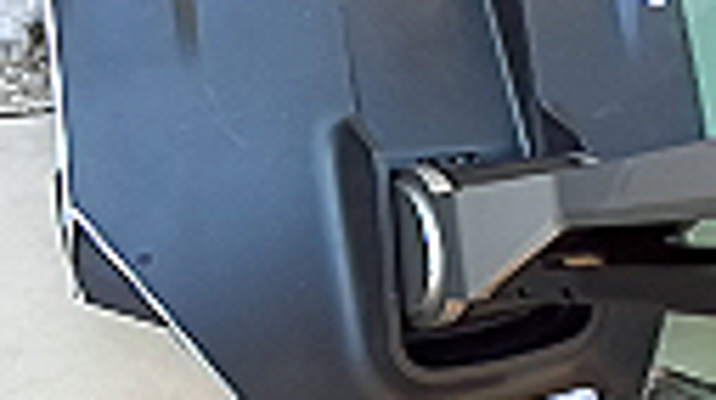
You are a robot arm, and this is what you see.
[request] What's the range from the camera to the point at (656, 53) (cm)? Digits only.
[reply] 54.0
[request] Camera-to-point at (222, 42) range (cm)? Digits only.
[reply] 40.3
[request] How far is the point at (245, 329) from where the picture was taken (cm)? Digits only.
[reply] 37.5
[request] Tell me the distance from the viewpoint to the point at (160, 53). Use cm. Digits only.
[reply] 38.8
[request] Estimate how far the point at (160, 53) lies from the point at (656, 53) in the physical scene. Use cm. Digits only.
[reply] 48.5
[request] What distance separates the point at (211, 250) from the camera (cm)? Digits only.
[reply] 37.7
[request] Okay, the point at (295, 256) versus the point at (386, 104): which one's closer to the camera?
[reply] point at (295, 256)
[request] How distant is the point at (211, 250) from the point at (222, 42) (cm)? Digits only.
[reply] 16.4
